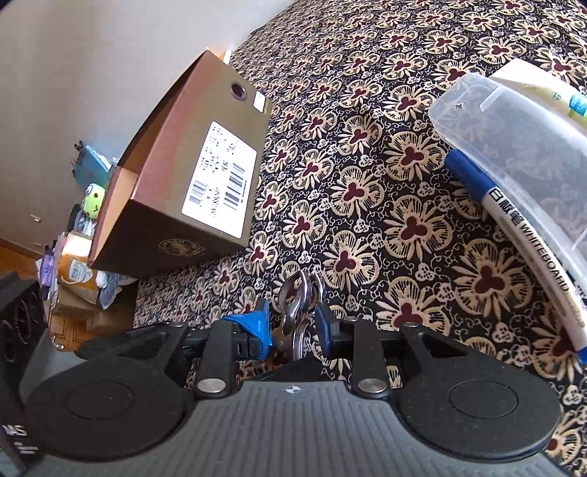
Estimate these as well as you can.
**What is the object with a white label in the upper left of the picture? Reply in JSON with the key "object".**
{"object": "cardboard box"}

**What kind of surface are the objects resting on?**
A dark, flower-patterned cloth

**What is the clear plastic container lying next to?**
A blue and white marker

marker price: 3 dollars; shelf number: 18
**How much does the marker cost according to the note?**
The marker costs 3 dollars.

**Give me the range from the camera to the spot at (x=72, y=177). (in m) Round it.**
Approximately 0.88 m

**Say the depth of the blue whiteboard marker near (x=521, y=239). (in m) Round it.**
Approximately 0.09 m

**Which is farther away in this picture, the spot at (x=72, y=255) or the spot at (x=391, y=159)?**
The spot at (x=72, y=255)

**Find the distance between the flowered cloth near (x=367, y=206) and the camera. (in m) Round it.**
Approximately 0.17 m

